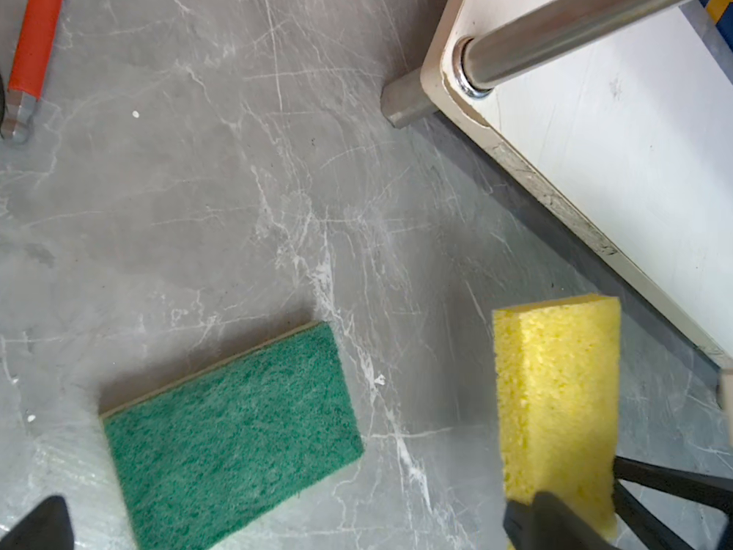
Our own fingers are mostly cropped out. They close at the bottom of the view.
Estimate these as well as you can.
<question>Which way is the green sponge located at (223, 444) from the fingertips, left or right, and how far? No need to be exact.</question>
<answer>4 centimeters to the left</answer>
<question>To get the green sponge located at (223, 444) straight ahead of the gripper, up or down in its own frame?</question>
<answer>down</answer>
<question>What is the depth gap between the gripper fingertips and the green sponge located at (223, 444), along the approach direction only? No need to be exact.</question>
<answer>10 centimeters</answer>
